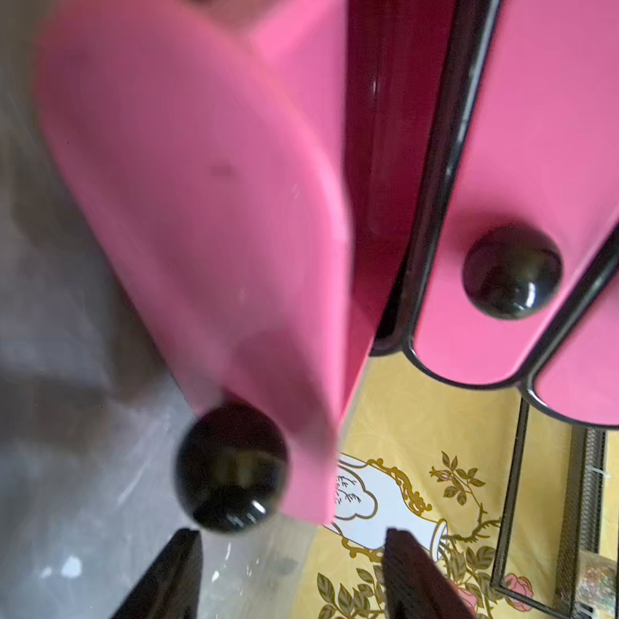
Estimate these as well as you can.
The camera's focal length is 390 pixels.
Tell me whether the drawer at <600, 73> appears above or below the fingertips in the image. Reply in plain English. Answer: The drawer at <600, 73> appears above the fingertips in the image.
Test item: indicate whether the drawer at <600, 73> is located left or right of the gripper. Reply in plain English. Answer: The drawer at <600, 73> lies to the gripper's right.
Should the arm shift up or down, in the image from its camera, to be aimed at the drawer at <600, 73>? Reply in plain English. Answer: Aiming the end effector at the drawer at <600, 73> requires, in the camera image, a move up.
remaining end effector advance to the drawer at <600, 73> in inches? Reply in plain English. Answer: The remaining forward travel before the fingers are even with the drawer at <600, 73> is 2.0 inches.
